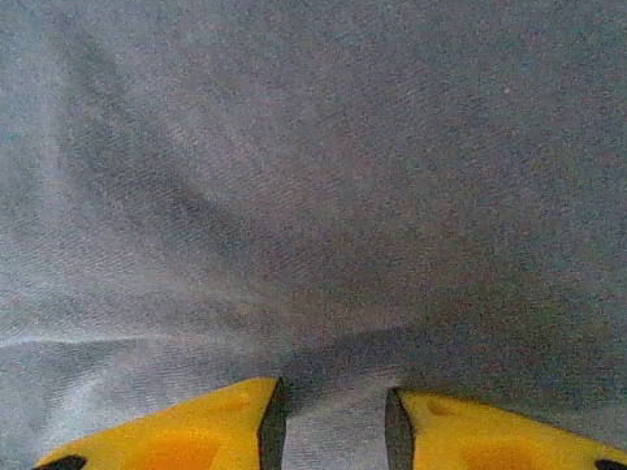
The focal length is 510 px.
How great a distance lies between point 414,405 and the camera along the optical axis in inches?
3.09

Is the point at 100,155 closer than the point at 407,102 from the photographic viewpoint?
No

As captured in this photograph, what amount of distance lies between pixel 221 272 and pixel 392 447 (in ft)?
0.14

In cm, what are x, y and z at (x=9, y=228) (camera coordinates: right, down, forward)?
(-5.9, -0.1, 10.0)

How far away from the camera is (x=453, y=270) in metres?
0.07

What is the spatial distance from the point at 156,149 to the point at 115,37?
0.058ft

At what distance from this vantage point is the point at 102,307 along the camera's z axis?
104 millimetres

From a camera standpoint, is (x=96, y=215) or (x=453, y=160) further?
(x=96, y=215)

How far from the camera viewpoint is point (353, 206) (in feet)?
0.25

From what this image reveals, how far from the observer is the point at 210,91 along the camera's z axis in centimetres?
7.4

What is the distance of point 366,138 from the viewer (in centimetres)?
7.0

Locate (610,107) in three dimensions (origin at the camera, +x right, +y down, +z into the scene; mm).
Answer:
(35, -15, 58)

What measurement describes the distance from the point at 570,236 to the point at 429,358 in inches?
1.20

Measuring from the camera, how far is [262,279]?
89 millimetres

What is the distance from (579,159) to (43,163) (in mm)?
87

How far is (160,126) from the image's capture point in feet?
0.26

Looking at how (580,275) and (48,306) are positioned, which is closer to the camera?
(580,275)

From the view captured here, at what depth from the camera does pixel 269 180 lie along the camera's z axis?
7.8 cm

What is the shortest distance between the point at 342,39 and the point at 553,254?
0.133 ft

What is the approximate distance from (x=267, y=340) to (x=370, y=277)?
0.03 m

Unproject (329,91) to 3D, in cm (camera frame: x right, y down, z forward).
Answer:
(0.2, -1.9, 6.8)
